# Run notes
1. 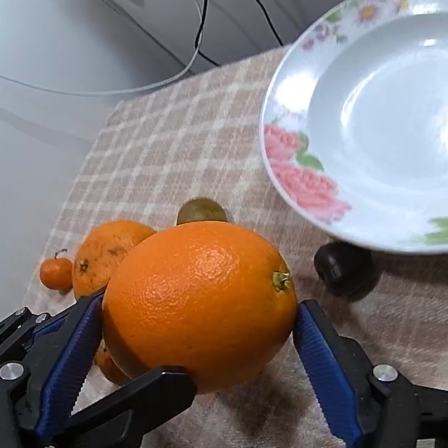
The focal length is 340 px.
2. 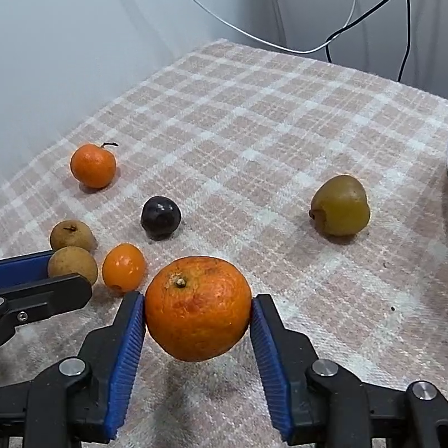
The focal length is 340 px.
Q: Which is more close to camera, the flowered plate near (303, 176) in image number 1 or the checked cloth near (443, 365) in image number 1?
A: the checked cloth
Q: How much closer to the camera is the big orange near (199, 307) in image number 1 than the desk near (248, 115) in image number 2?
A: 18.2 centimeters
